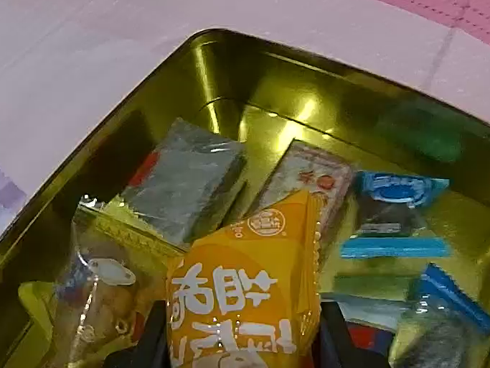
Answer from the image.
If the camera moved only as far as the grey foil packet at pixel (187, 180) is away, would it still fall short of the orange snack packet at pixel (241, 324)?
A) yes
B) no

B) no

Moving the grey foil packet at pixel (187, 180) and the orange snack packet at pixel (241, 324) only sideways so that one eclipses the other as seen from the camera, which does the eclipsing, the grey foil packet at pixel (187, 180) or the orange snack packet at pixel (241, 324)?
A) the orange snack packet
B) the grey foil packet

A) the orange snack packet

